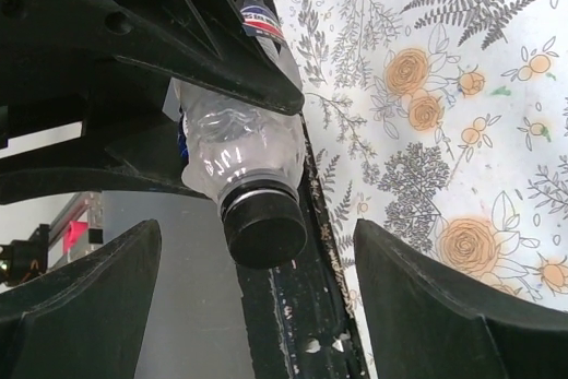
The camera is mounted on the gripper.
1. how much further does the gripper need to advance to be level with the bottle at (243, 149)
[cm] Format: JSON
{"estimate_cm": 3.5}
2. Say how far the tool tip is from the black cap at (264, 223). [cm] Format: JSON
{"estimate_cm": 0.3}
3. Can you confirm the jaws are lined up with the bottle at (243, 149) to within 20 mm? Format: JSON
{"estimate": true}
